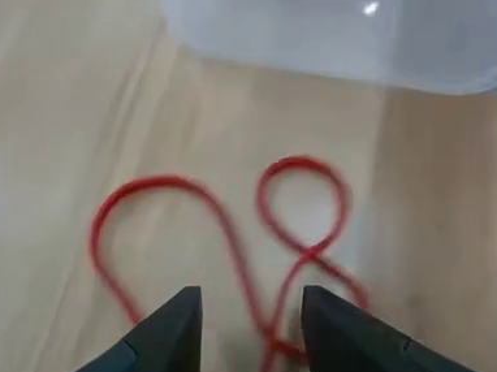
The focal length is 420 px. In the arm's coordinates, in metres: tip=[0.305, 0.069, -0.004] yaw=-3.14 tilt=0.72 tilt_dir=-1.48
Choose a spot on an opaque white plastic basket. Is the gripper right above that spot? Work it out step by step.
Opaque white plastic basket: at (437, 43)
Spot straight below the gripper: (257, 312)
Gap right in the image ≈ 0.063 m
Gap up in the image ≈ 0.090 m
Image right, in the arm's axes = (cos(yaw), sin(yaw)) = (cos(-3.14), sin(-3.14)) = (-1.000, -0.002)
Image up, in the arm's axes = (-sin(yaw), cos(yaw)) = (0.002, -1.000)
Move = gap right × image right + gap up × image up = 0.063 × (-1.000, -0.002) + 0.090 × (0.002, -1.000) = (-0.063, -0.090) m
Target = tip + move = (0.305, 0.069) + (-0.063, -0.090) = (0.242, -0.021) m
Distance to move = √((-0.063)² + (-0.090)²) = 0.110 m
Lined up (within 0.02 m)? 0.110 ≥ 0.02, so no
